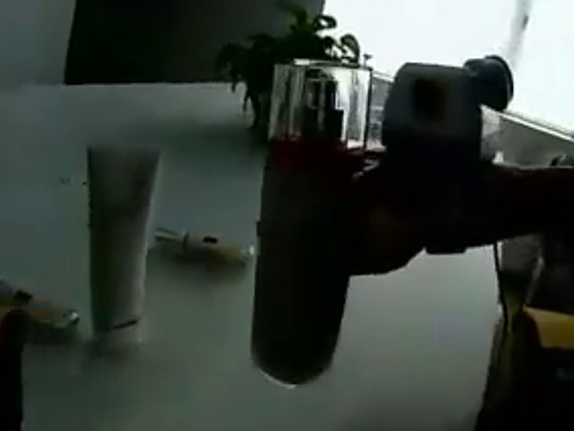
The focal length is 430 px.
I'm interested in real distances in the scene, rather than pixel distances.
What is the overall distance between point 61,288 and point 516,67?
238.8cm

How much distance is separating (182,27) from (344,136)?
10.110 ft

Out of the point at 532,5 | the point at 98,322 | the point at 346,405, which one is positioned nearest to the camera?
the point at 98,322

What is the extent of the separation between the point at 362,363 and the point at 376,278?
0.577ft

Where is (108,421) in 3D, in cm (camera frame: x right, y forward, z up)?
(-12.7, 27.2, -16.0)

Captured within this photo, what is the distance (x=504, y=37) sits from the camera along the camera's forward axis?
6.585 ft

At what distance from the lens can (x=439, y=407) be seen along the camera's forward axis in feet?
1.186

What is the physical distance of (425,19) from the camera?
219.3cm

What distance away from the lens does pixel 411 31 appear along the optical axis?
88.69 inches

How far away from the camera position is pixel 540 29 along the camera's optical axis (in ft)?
6.203

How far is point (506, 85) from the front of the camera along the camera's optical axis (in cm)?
25.2

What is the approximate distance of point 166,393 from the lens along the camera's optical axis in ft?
1.036

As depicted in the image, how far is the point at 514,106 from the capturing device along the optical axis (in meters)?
2.101

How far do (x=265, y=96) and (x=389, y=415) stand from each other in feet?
2.713

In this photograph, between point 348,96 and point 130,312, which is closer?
point 348,96

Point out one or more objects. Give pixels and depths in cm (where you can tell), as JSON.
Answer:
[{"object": "potted plant", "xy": [292, 55]}, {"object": "white tube", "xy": [120, 237], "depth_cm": 29.0}]

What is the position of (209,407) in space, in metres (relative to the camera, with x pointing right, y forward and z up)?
(-0.059, 0.316, -0.157)

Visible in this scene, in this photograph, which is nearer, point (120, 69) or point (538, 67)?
point (538, 67)
